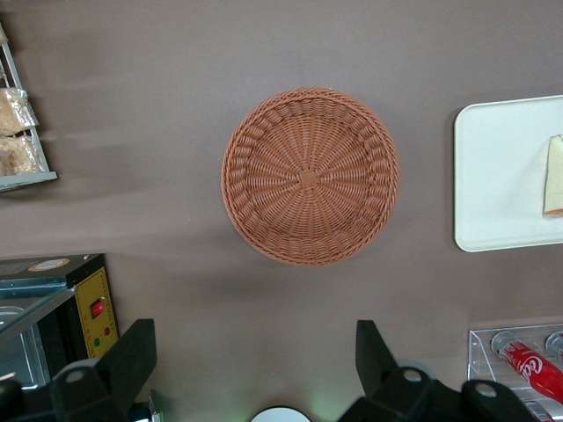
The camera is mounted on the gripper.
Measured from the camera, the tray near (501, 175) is 23.8 in away.
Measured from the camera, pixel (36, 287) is 20.8 in away.
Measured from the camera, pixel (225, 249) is 25.1 in away.
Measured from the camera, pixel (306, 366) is 27.0 in away.
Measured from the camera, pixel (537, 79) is 22.7 in away.
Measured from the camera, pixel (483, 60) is 22.5 in away.
